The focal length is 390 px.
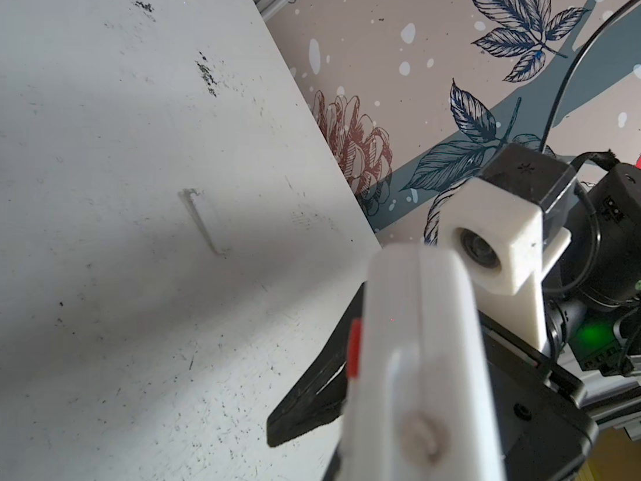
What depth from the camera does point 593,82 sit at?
0.602 m

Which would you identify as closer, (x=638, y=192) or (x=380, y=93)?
(x=638, y=192)

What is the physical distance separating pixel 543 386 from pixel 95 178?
339 mm

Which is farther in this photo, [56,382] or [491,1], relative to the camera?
[491,1]

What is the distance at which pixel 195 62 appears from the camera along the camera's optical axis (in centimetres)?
53.4

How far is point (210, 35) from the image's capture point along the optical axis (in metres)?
0.599

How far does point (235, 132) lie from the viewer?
53.2 cm

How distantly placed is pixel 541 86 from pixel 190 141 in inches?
23.08

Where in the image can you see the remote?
(421, 400)

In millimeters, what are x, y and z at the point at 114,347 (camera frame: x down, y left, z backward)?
(65, 131, -293)

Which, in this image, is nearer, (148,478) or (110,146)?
(148,478)

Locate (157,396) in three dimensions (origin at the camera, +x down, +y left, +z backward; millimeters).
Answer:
(99, 107, -300)

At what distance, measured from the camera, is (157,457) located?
28.2 cm

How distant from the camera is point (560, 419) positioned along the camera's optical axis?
13.9 cm

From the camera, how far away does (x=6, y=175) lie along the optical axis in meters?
0.291

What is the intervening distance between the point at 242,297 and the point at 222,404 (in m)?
0.100

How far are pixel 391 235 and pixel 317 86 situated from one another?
335 mm

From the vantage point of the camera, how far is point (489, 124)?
2.276ft
